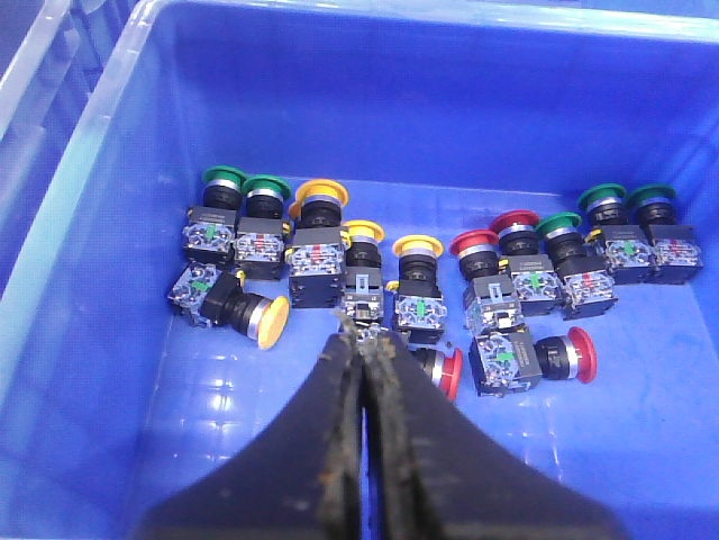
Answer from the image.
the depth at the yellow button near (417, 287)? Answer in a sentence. The range from the camera to the yellow button near (417, 287) is 0.394m.
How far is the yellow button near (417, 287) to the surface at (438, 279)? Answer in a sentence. A string stretched from the yellow button near (417, 287) to the surface at (438, 279) would measure 0.038m.
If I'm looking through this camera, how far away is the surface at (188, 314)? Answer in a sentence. Along the camera's viewing axis, the surface at (188, 314) is 0.375m out.
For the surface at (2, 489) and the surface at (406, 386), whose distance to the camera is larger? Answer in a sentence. When the surface at (2, 489) and the surface at (406, 386) are compared by camera distance, the farther is the surface at (2, 489).
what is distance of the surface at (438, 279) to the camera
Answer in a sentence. The surface at (438, 279) appears at a camera distance of 0.426m.
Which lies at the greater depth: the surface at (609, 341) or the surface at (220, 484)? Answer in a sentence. Of the surface at (609, 341) and the surface at (220, 484), the camera is farther from the surface at (609, 341).
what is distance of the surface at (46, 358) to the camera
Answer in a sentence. The distance between the lens and the surface at (46, 358) is 0.227m.
